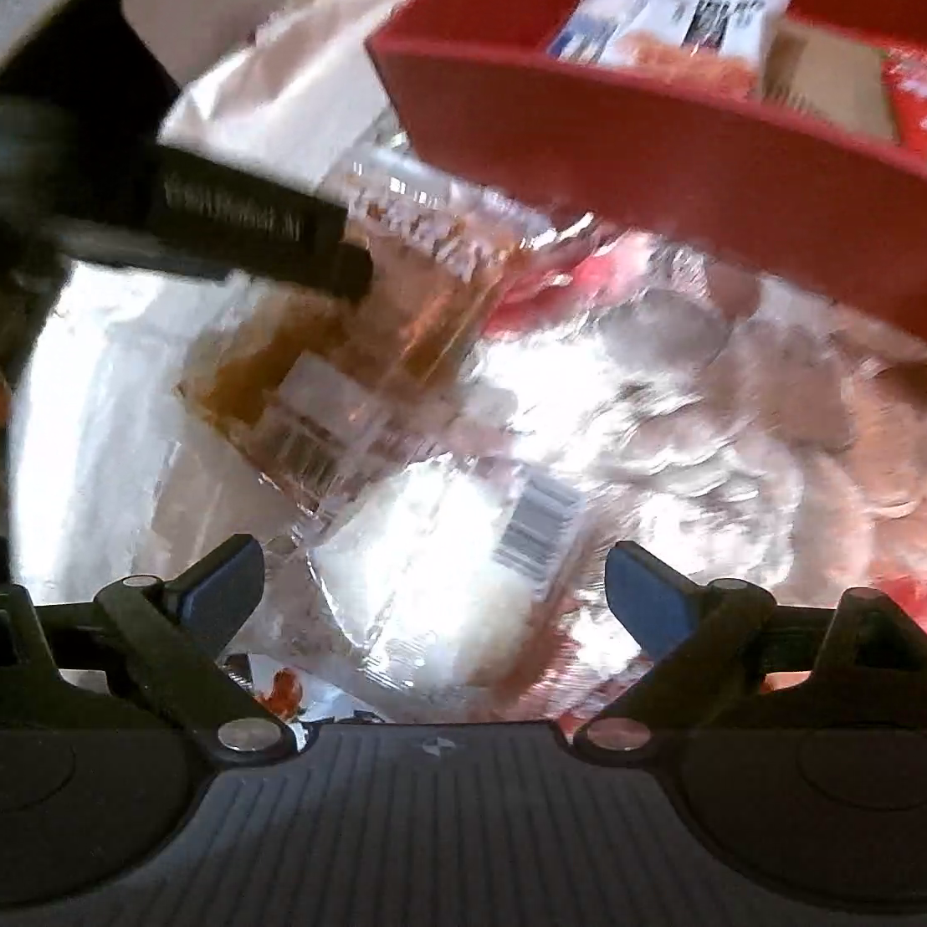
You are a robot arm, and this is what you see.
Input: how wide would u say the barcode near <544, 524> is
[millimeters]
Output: 20 mm.
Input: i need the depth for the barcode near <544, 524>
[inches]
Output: 7.1 in.
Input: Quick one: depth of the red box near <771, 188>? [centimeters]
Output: 15.2 cm.
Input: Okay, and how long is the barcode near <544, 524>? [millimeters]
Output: 29 mm.
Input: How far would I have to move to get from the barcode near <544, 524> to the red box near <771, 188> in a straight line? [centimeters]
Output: 11.9 cm.
